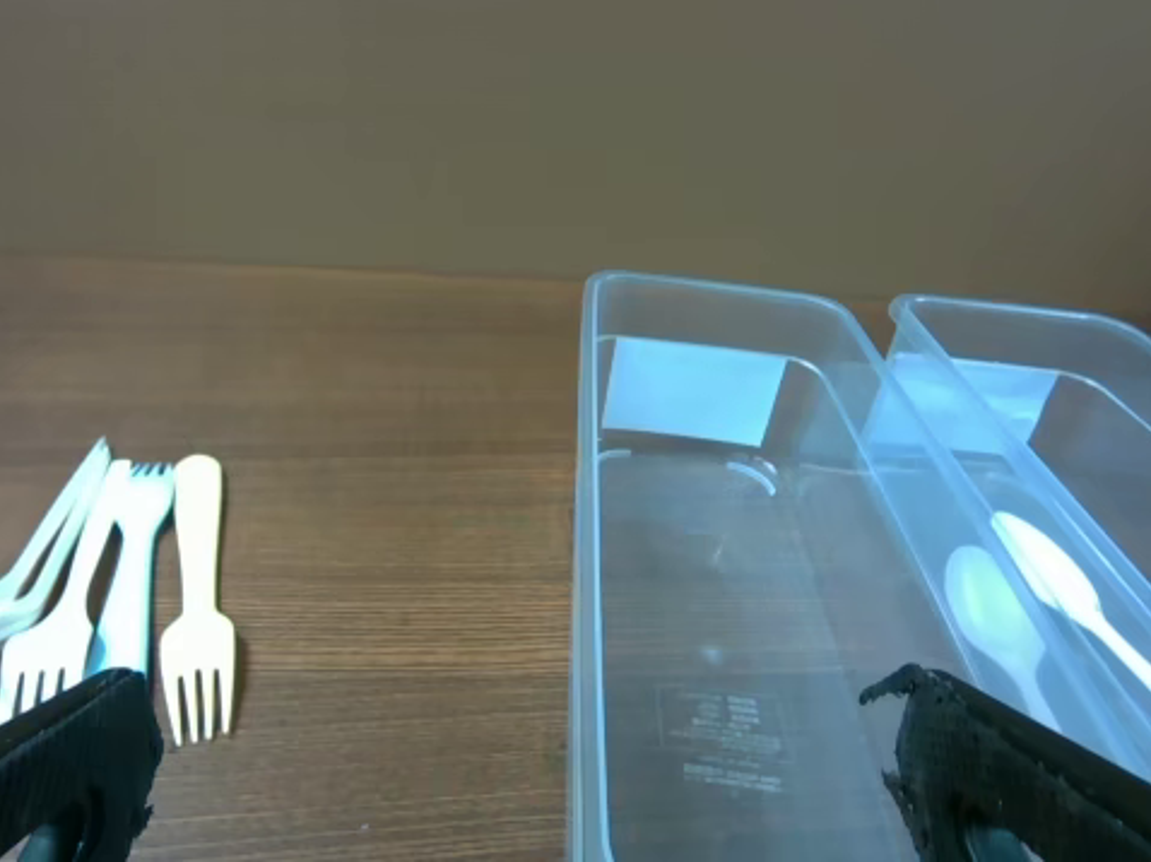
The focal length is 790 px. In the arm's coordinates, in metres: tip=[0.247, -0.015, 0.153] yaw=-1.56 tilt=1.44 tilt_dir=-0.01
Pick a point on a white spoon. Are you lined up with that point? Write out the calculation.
White spoon: pixel (998, 629)
Going straight down, the gripper lands: below the picture
Gap right in the picture ≈ 0.190 m
Gap up in the picture ≈ 0.139 m
Picture right, in the arm's axes = (cos(yaw), sin(yaw)) = (cos(-1.56), sin(-1.56)) = (0.011, -1.000)
Picture up, in the arm's axes = (-sin(yaw), cos(yaw)) = (1.000, 0.011)
Move = gap right · picture right + gap up · picture up = 0.190 · (0.011, -1.000) + 0.139 · (1.000, 0.011) = (0.141, -0.188) m
Goal = tip + move = (0.247, -0.015) + (0.141, -0.188) = (0.388, -0.203) m
Distance to move = √(0.141² + (-0.188)²) = 0.235 m
Lined up (within 0.02 m)? 0.235 ≥ 0.02, so no
